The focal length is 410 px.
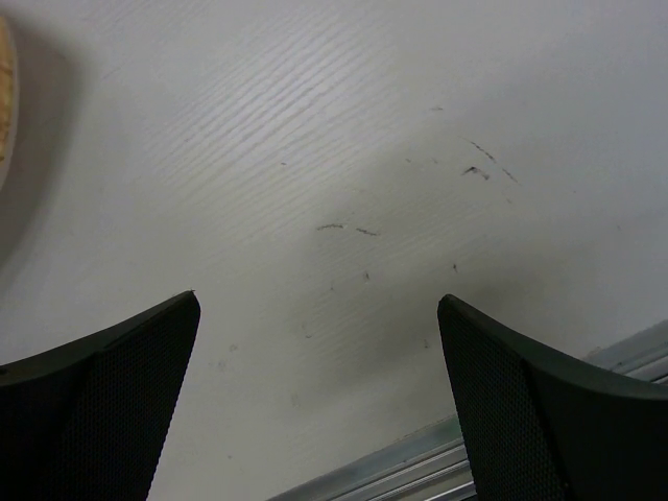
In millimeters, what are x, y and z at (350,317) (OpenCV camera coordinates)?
(10, 37, 247)

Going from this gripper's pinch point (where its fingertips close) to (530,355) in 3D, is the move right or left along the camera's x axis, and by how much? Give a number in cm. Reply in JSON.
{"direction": "right", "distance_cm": 5.0}

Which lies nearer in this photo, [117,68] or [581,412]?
[581,412]

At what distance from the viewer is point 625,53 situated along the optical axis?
0.201 meters

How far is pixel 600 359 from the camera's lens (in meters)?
0.238

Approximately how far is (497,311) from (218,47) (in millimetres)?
217

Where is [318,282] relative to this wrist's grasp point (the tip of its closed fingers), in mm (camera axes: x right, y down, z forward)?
(-3, -1, 96)

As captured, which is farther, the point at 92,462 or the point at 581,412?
the point at 92,462

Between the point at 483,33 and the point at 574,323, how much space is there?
0.542ft

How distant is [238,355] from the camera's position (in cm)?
26.1

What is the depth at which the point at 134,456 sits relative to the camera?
0.337 feet

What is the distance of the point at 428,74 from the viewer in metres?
0.215

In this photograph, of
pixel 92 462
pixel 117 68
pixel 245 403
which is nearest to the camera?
pixel 92 462

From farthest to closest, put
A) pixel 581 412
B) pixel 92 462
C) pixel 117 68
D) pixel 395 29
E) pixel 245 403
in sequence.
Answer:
1. pixel 245 403
2. pixel 117 68
3. pixel 395 29
4. pixel 92 462
5. pixel 581 412

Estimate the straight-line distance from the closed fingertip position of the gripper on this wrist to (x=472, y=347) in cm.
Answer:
5.8

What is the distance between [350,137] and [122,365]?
0.170m

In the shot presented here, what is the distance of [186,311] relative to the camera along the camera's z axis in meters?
0.137

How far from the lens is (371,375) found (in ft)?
0.829

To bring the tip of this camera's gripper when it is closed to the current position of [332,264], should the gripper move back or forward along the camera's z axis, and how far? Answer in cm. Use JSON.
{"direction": "forward", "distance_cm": 9.2}

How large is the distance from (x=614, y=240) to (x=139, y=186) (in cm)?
27.5

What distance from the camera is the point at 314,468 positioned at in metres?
0.271

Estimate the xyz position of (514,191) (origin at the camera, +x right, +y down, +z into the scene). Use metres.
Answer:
(0.097, -0.035, 0.221)

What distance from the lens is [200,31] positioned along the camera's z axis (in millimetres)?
226

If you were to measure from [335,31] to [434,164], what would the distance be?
0.089 metres

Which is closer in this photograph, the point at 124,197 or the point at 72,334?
the point at 124,197

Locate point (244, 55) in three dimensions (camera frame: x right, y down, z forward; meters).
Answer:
(-0.050, -0.111, 0.225)

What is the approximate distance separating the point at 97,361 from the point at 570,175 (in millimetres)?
228
